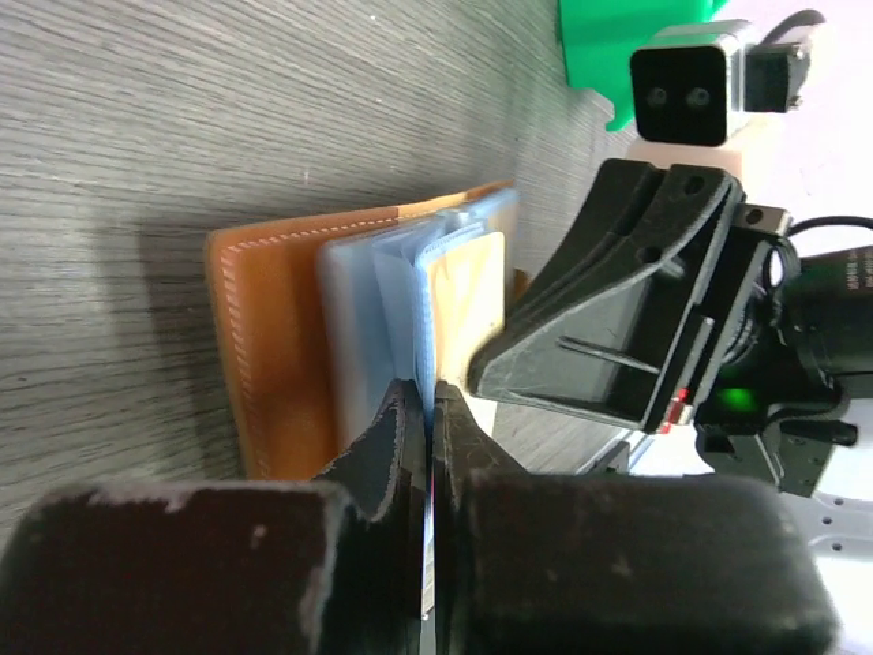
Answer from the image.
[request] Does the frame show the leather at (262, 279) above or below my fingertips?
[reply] Above
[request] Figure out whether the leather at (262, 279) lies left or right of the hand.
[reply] Left
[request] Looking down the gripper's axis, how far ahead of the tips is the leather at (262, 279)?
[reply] ~1.4 centimetres
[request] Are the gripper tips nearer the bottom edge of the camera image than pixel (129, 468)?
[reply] No
